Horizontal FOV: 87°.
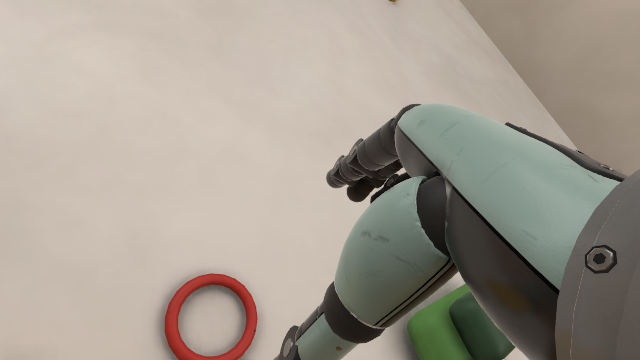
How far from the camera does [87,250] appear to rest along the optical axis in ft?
1.052

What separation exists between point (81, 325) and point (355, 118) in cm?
52.6

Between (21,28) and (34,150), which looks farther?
(21,28)

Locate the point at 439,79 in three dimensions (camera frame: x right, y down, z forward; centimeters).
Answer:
(35.1, -29.6, 100.2)

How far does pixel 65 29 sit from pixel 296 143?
1.099 feet

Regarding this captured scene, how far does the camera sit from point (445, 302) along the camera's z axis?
0.460 meters

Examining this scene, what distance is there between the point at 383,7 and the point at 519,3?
4.859 feet

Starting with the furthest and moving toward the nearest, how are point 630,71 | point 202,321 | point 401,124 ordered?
point 630,71 → point 202,321 → point 401,124

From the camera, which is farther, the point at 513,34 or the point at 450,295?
the point at 513,34

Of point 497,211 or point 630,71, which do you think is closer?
point 497,211

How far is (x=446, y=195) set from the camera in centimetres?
8.5

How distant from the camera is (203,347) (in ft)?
1.077

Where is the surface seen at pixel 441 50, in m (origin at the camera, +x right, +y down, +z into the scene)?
(0.409, -0.436, 1.148)

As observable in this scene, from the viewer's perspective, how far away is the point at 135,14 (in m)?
0.511

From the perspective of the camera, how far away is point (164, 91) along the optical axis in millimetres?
464

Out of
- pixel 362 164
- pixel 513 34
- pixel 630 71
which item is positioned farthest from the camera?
pixel 513 34

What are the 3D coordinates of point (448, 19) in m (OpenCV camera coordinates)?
(0.527, -0.658, 1.397)

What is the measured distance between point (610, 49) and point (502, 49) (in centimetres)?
54.4

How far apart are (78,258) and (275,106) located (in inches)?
13.80

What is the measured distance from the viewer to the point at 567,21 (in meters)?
1.874

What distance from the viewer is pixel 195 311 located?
341mm

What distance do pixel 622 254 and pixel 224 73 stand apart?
1.850 ft

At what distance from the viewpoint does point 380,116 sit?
0.721 m
